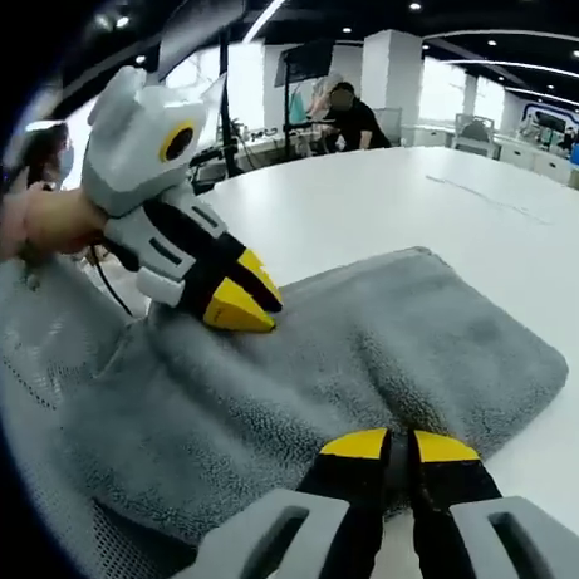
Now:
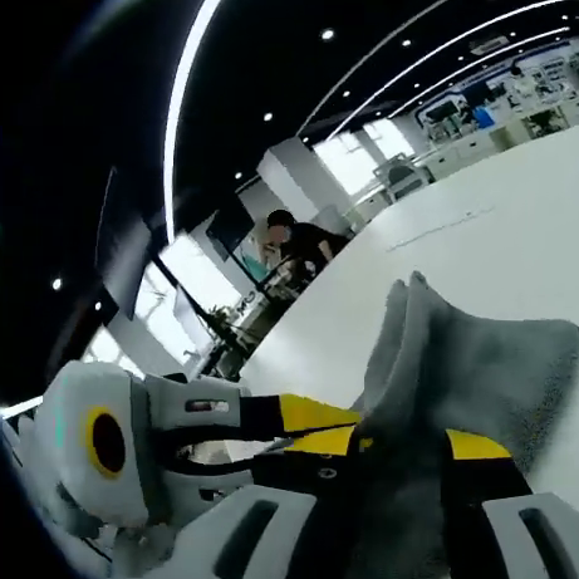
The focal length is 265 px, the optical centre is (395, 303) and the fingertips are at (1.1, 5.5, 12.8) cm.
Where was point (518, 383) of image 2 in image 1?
[493, 379]
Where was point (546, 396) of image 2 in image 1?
[517, 412]
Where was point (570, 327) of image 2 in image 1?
[564, 365]
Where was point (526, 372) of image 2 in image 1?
[506, 375]
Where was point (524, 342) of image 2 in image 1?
[517, 347]
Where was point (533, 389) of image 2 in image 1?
[504, 395]
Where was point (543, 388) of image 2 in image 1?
[517, 402]
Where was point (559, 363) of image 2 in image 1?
[542, 391]
